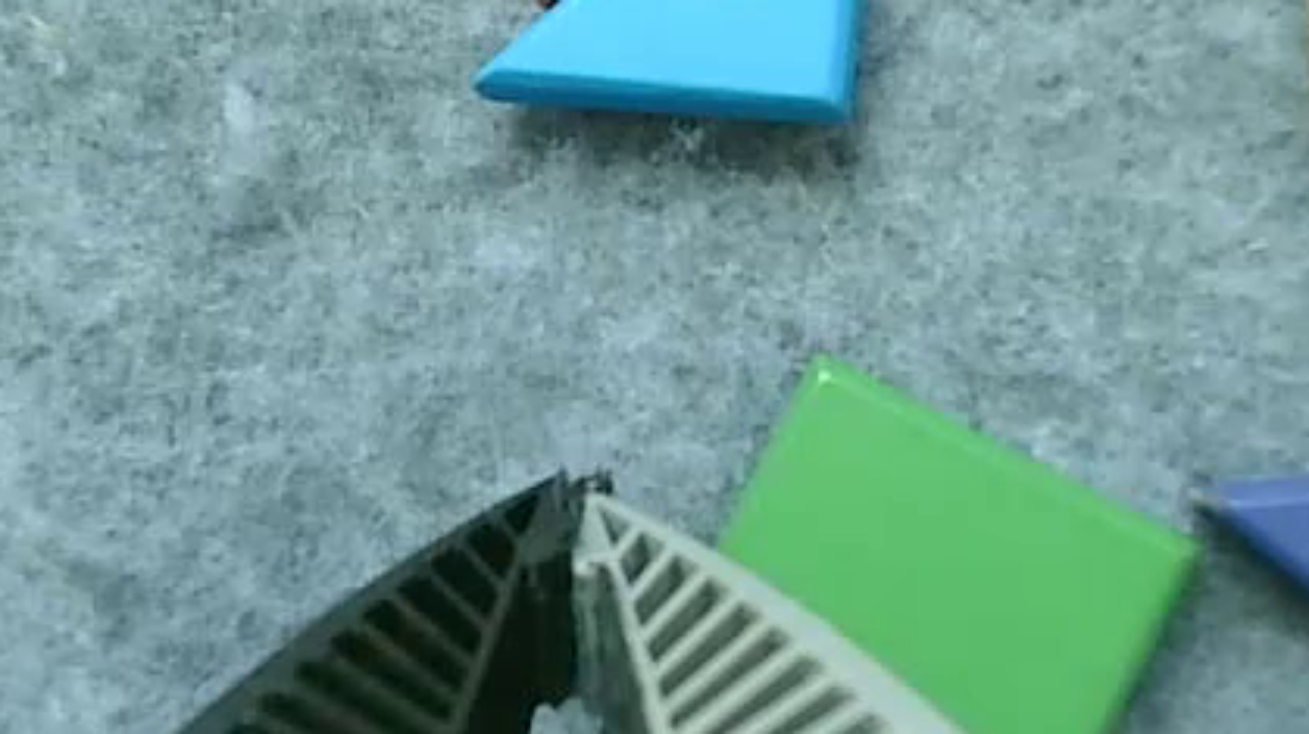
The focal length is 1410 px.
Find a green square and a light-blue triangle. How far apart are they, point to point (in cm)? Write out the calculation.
Green square: pixel (1016, 595), depth ~ 11.8 cm
Light-blue triangle: pixel (726, 7), depth ~ 12.5 cm
Difference in the image plane ~ 5.6 cm
Depth difference = 12.5 - 11.8 = 0.7 cm
Total distance = sqrt(difference in the image plane**2 + depth difference**2) = sqrt(5.6**2 + 0.7**2) = 5.6 cm
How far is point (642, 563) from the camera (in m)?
0.118
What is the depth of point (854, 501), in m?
0.121
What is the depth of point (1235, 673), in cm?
12.3
